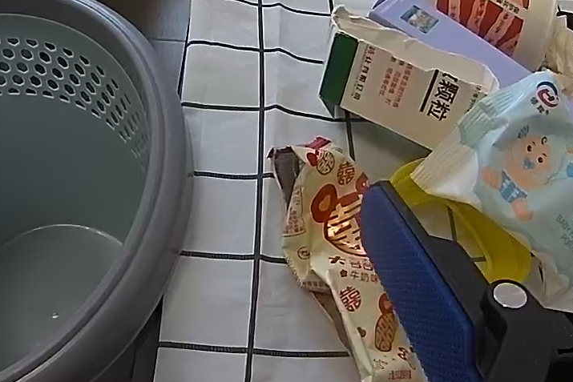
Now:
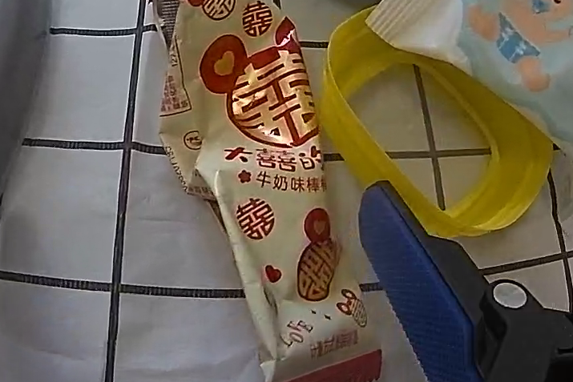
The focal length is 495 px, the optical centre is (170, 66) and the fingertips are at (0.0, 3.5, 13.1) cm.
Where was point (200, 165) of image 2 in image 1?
[313, 267]
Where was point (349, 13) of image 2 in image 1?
[400, 163]
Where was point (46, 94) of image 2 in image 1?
[195, 220]
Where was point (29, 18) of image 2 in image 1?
[186, 166]
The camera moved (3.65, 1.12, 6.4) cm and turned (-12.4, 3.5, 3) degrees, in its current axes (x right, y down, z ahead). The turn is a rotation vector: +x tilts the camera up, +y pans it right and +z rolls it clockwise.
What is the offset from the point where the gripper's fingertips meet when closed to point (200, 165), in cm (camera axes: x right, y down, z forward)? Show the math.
Match in image 1: (313, 267)
Lens distortion: too large to triangulate
Depth by eye ≈ 12.0 cm
Right of the camera = (x - centre x) × depth / focal length = (200 - 170) × 12.0 / 495 = 0.7 cm
Down from the camera = (y - centre y) × depth / focal length = (165 - 66) × 12.0 / 495 = 2.4 cm
From the fingertips = (right, down, depth) - fingertips = (0.7, 2.4, 12.0) - (0.0, 3.5, 13.1) = (0.7, -1.1, -1.1) cm
Would closing now pinch that exact spot? maybe
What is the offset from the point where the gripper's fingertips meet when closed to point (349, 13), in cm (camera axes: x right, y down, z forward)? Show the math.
Match in image 1: (400, 163)
Lens distortion: too large to triangulate
Depth by eye ≈ 16.1 cm
Right of the camera ≈ 6.1 cm
Down from the camera ≈ -1.8 cm
From the fingertips = (right, down, depth) - fingertips = (6.1, -1.8, 16.1) - (0.0, 3.5, 13.1) = (6.1, -5.3, 3.0) cm
Would closing now pinch that exact spot? no
